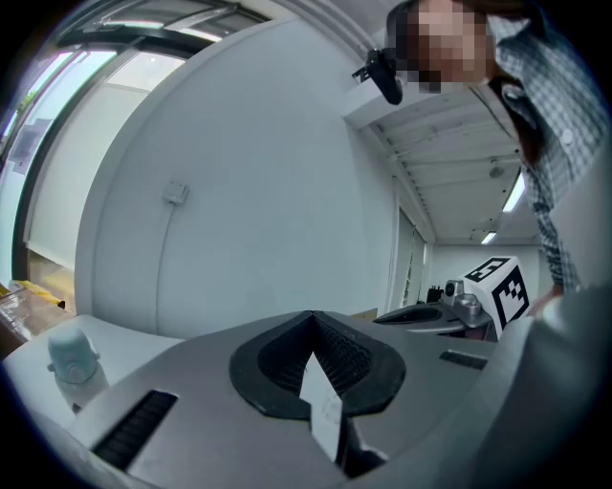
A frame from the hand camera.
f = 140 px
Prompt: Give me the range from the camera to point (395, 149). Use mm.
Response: 1458 mm

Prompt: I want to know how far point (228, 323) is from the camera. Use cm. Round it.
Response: 52 cm

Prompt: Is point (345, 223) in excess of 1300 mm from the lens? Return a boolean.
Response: false

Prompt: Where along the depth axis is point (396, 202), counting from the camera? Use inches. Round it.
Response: 65 in

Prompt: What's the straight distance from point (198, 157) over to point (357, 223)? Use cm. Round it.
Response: 106 cm

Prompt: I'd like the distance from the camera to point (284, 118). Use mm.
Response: 682 mm

